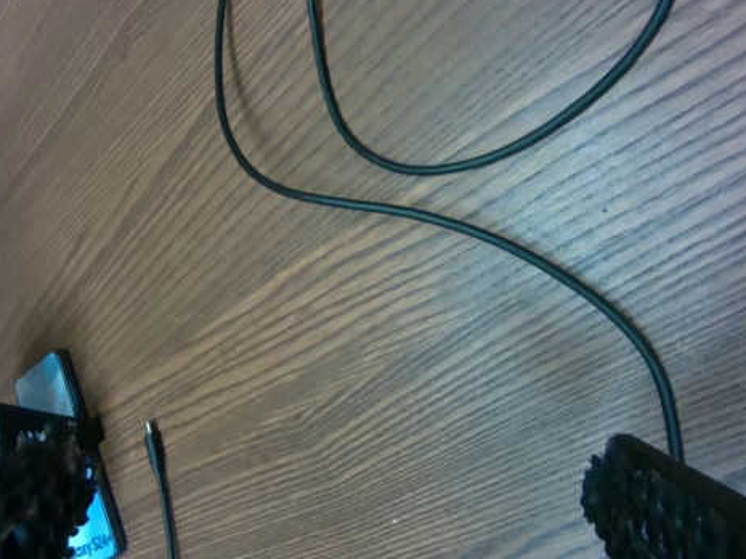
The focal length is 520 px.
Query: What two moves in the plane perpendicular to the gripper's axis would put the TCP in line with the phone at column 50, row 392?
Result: You'd move 0.230 m to the left and 0.179 m down.
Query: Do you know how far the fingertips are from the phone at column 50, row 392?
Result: I'd put it at 0.380 m.
